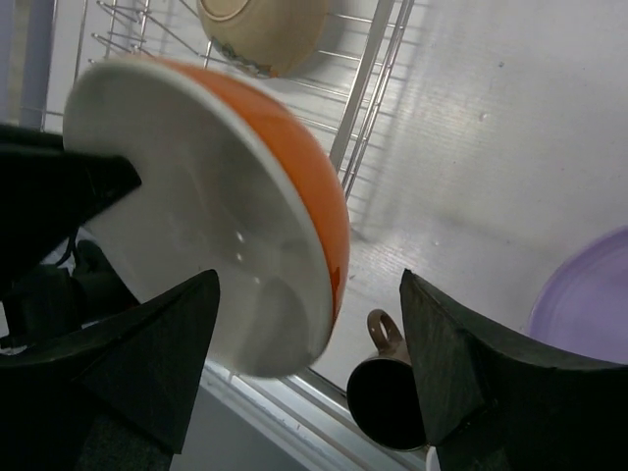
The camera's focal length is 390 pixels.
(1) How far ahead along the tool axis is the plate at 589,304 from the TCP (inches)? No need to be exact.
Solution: 2 inches
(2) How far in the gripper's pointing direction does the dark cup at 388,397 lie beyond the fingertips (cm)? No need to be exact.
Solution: 1 centimeter
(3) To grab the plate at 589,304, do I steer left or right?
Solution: right
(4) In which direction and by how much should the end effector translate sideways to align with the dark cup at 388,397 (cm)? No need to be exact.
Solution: 6 centimeters right
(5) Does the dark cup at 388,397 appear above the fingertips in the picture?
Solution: no
